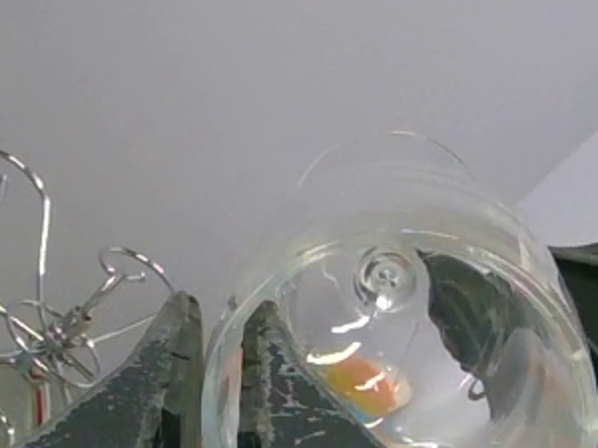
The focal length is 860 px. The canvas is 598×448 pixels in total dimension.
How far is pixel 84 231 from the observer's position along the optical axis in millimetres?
928

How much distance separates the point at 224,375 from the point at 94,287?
2.899ft

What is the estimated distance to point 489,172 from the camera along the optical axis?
1120 mm

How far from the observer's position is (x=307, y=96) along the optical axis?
37.07 inches

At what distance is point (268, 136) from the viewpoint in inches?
37.47

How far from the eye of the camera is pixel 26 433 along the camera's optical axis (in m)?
0.90

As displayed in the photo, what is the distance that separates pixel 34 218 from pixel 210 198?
19.4cm

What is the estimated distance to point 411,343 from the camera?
17.3 cm

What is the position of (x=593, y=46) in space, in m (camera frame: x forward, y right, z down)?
(1.065, 0.360, -0.218)

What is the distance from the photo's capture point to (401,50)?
3.134ft

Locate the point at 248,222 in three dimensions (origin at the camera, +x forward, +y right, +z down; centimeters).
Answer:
(100.8, -6.0, -0.3)

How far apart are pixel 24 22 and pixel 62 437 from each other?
29.51 inches

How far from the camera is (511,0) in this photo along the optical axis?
3.192 ft

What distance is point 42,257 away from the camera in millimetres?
894

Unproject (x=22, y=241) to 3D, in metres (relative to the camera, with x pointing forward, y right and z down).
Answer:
(0.905, -0.294, 0.019)
